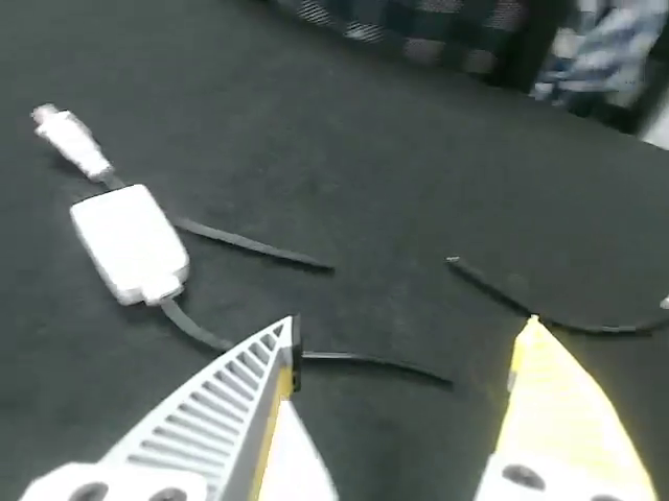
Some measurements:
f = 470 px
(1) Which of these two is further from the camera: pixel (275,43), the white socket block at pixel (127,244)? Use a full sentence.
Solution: Of pixel (275,43) and the white socket block at pixel (127,244), the camera is farther from pixel (275,43).
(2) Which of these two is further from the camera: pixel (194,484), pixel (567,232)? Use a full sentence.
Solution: Of pixel (194,484) and pixel (567,232), the camera is farther from pixel (567,232).
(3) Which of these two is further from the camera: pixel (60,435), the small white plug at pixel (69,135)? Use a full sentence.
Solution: Of pixel (60,435) and the small white plug at pixel (69,135), the camera is farther from the small white plug at pixel (69,135).
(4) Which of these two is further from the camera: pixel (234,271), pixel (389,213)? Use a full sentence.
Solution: Of pixel (234,271) and pixel (389,213), the camera is farther from pixel (389,213).
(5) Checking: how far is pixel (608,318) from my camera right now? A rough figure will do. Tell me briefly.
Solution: In this image, the depth of pixel (608,318) is roughly 23cm.
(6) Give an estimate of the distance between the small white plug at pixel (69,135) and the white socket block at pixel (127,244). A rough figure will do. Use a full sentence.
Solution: The direct distance between the small white plug at pixel (69,135) and the white socket block at pixel (127,244) works out to 8cm.
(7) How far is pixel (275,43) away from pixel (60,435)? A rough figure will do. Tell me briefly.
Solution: Going straight from pixel (275,43) to pixel (60,435) covers 28cm.
